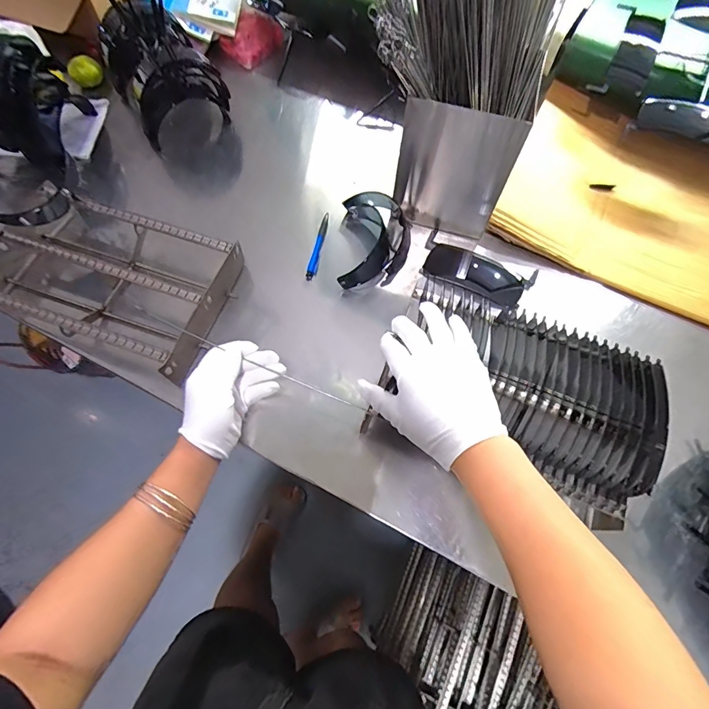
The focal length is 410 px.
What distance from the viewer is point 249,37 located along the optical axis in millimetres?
801

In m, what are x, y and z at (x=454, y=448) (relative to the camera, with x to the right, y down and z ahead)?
(0.090, 0.085, 0.366)

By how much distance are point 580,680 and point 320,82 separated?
3.197 ft

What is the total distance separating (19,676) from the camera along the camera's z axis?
300mm

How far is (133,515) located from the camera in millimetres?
391

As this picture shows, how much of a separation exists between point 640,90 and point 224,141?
0.705 metres

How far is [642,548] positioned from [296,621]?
0.903 meters

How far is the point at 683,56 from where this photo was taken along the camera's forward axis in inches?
25.77

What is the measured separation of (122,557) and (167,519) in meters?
0.048

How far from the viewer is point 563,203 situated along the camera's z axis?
66.5 centimetres

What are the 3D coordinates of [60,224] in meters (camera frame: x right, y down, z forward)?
(-0.435, -0.192, 0.602)

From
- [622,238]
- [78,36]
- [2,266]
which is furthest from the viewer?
[78,36]

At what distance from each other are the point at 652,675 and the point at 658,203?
0.729m

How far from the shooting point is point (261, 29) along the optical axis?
806 mm

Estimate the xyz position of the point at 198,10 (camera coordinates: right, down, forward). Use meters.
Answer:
(-0.295, -0.653, 0.771)

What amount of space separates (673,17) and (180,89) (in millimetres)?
837

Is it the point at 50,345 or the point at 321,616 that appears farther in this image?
the point at 50,345

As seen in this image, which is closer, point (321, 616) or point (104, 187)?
point (104, 187)

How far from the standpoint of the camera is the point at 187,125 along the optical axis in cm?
72.7

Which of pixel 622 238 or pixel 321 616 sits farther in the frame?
pixel 321 616

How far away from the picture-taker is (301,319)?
1.935 feet

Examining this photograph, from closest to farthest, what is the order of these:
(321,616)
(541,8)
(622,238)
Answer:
1. (541,8)
2. (622,238)
3. (321,616)

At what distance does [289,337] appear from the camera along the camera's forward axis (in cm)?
57.7
